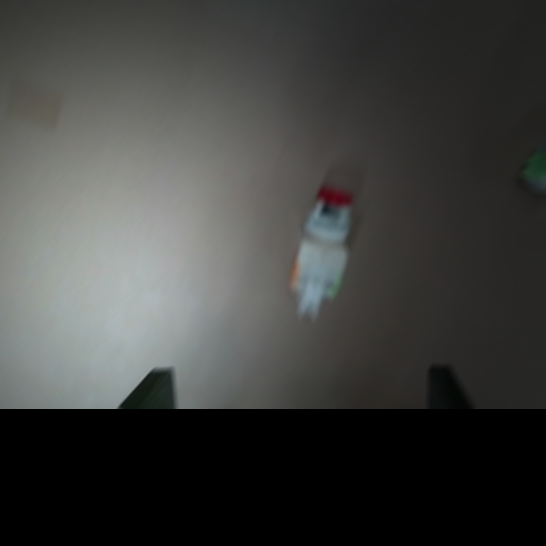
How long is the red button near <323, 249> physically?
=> Around 87 mm.
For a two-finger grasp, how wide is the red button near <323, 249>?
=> Around 33 mm.
